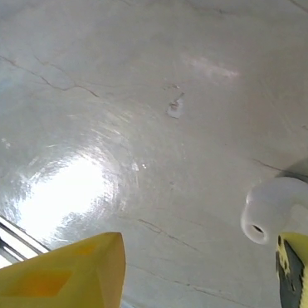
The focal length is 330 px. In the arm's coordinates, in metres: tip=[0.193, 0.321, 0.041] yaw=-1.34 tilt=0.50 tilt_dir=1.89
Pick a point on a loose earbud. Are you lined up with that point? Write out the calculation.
Loose earbud: pixel (290, 204)
Going straight down, the gripper lands at: (241, 186)
Gap right in the image: about 0.018 m
Gap up in the image: about 0.004 m
Image right, in the arm's axes = (cos(yaw), sin(yaw)) = (cos(-1.34), sin(-1.34)) = (0.229, -0.973)
Image up, in the arm's axes = (-sin(yaw), cos(yaw)) = (0.973, 0.229)
Move = gap right * image right + gap up * image up = 0.018 * (0.229, -0.973) + 0.004 * (0.973, 0.229) = (0.008, -0.017) m
New position = tip + move = (0.193, 0.321) + (0.008, -0.017) = (0.201, 0.304) m
Distance to move = sqrt(0.008^2 + (-0.017)^2) = 0.019 m
Lined up (within 0.02 m)? 0.019 < 0.02, so yes
